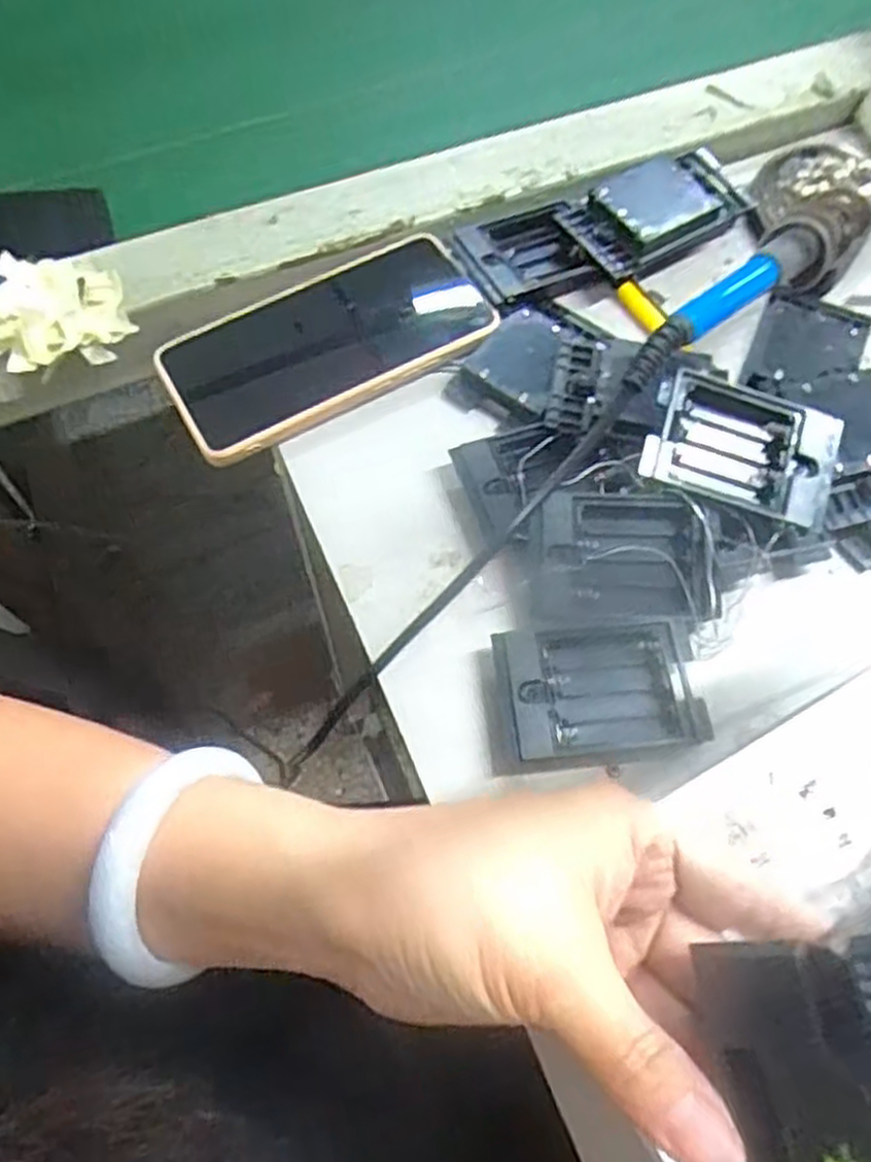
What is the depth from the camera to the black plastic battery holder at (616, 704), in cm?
33.1
